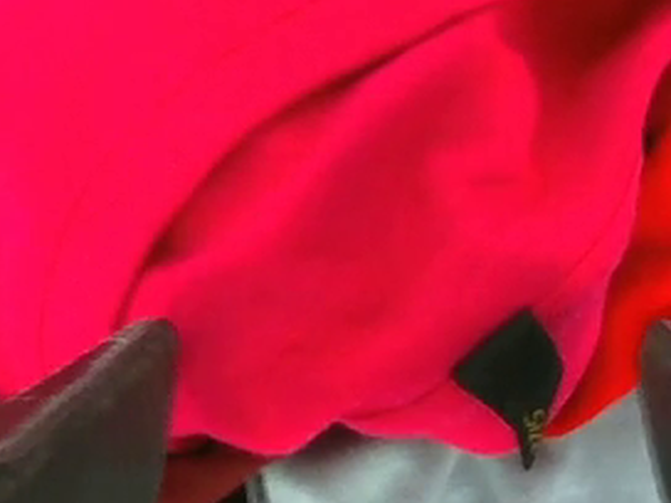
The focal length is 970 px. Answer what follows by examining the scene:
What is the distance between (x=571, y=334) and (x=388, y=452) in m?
0.046

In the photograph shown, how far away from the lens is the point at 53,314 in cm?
16.0

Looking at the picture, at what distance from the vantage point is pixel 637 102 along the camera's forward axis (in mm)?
162

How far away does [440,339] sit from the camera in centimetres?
15.5

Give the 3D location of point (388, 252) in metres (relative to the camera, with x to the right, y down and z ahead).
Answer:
(0.009, 0.000, 0.154)

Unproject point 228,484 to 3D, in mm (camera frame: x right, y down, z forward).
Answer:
(-20, 44, 185)

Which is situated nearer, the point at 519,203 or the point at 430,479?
the point at 519,203

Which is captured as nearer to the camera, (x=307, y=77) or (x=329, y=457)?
(x=307, y=77)

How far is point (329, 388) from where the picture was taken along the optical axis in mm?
159

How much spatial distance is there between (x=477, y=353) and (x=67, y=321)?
6.6 cm

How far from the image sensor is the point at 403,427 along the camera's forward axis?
165mm

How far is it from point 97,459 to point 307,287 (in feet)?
0.160

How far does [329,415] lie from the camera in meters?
0.160

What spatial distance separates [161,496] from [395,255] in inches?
2.75

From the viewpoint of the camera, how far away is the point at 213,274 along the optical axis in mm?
153

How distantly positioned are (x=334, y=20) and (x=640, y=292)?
0.242ft

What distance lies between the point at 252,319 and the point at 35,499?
2.40 inches

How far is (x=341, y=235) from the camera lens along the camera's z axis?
0.505ft

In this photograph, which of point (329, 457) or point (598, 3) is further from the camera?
point (329, 457)

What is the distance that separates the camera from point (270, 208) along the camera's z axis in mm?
152

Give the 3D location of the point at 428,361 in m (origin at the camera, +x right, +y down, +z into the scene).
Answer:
(0.015, 0.018, 0.156)
